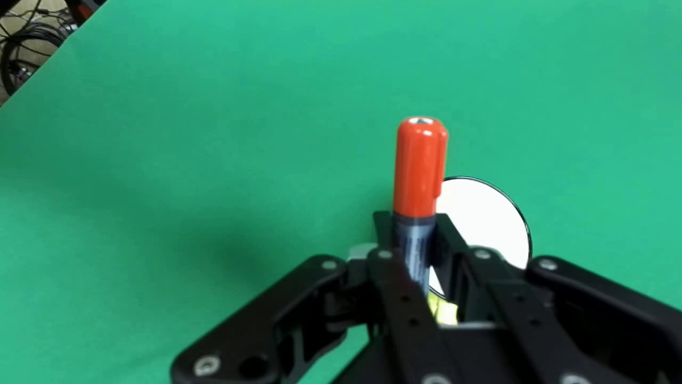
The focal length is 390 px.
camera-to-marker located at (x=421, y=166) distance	14.6 centimetres
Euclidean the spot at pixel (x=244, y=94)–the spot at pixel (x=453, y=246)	30.3 centimetres
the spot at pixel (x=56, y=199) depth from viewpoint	33.1 centimetres
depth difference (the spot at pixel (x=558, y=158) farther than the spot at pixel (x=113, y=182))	6.8 centimetres
